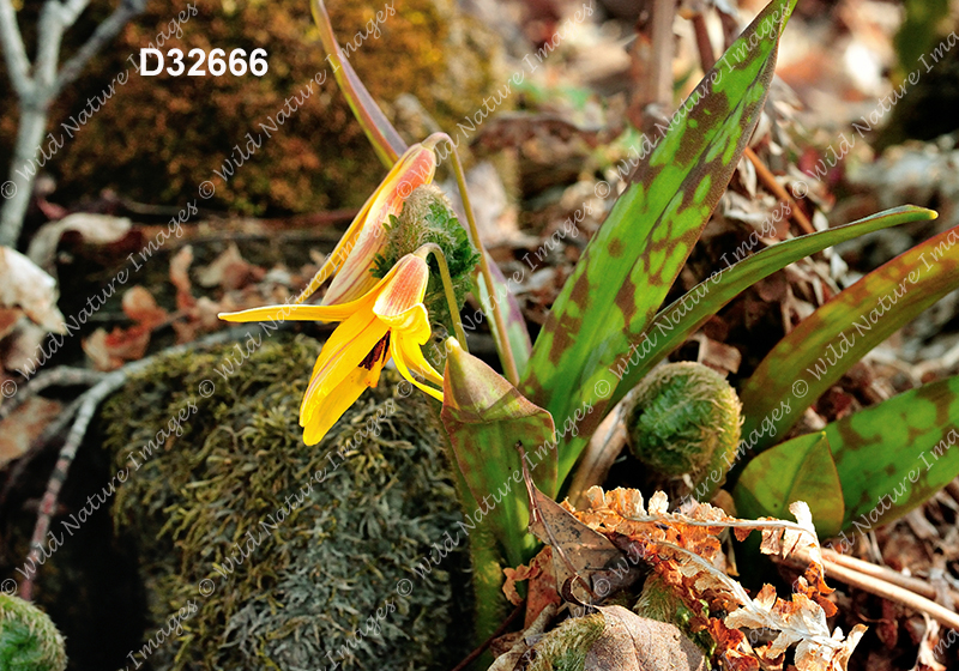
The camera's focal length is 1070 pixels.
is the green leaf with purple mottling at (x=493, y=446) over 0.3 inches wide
yes
